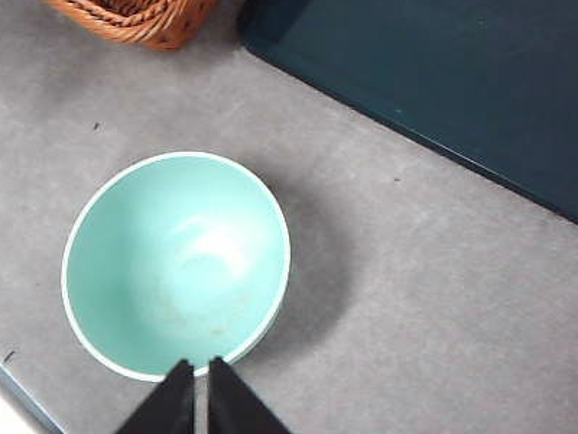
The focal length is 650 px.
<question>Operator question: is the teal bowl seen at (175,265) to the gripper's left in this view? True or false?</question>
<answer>True.</answer>
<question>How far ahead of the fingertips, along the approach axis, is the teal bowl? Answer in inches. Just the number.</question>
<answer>9.6</answer>
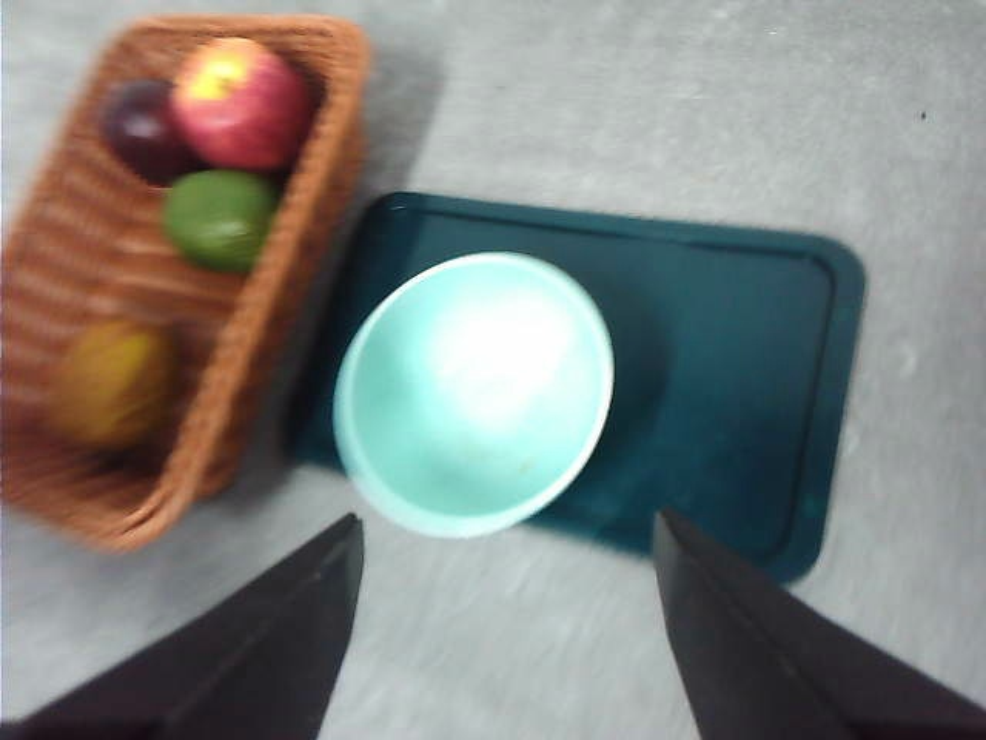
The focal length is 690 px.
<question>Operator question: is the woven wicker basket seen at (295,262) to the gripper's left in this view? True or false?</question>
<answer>True.</answer>
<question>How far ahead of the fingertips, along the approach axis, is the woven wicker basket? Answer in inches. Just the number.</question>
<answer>10.1</answer>
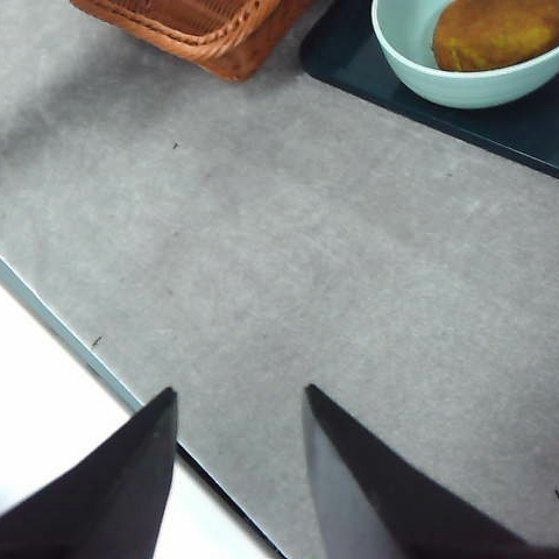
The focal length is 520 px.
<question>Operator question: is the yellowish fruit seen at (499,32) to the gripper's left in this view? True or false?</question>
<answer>False.</answer>
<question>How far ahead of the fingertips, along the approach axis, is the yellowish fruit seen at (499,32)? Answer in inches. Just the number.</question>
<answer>8.4</answer>
